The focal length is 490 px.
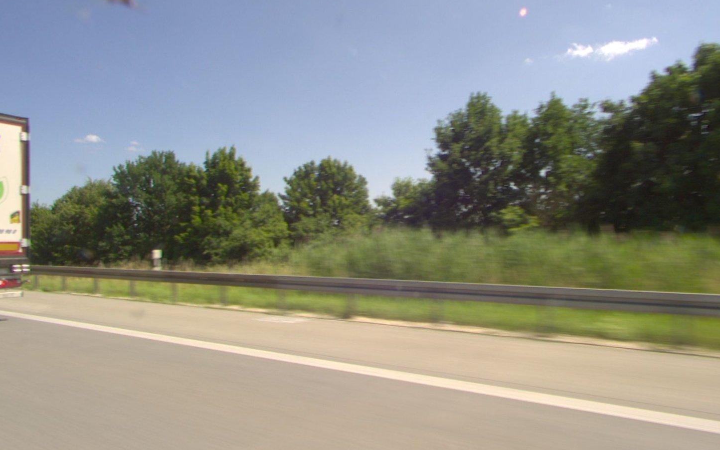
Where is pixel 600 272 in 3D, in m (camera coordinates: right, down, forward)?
(5.67, 1.07, 11.23)

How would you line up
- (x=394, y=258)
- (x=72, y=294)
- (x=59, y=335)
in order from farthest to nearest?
(x=72, y=294)
(x=394, y=258)
(x=59, y=335)

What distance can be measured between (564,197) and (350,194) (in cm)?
1798

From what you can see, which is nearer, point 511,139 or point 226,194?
point 511,139

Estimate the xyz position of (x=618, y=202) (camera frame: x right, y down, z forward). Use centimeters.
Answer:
(1500, -127, 2781)

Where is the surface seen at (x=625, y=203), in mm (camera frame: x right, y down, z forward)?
(15600, -1190, 28110)

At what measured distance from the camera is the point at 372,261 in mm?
13554

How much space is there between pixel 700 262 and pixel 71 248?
5459 cm

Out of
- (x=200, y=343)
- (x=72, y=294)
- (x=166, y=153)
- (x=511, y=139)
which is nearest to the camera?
(x=200, y=343)

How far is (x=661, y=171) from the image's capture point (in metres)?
23.9

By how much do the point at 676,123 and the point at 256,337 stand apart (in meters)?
25.3

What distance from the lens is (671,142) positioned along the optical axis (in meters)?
26.5

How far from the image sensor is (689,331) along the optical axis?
23.6 feet

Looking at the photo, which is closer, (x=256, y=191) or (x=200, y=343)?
(x=200, y=343)

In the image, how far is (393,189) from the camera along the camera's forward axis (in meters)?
40.0

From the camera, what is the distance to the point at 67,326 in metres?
9.26

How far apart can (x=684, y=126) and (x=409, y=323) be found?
2316 centimetres

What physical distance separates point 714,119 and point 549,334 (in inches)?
829

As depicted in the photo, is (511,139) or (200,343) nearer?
(200,343)

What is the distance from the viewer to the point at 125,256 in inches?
1787

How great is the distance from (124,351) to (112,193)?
45889 mm

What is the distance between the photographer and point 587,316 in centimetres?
903

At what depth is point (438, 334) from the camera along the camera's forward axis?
8088mm
